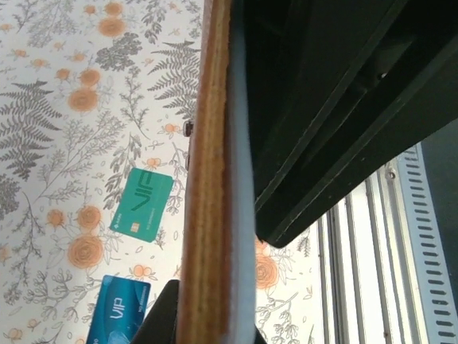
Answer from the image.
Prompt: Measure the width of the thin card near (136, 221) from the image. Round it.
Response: Maybe 5 centimeters.

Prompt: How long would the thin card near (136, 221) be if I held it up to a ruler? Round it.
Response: It measures roughly 8 centimeters.

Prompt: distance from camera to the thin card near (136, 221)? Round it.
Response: It's 41 centimeters away.

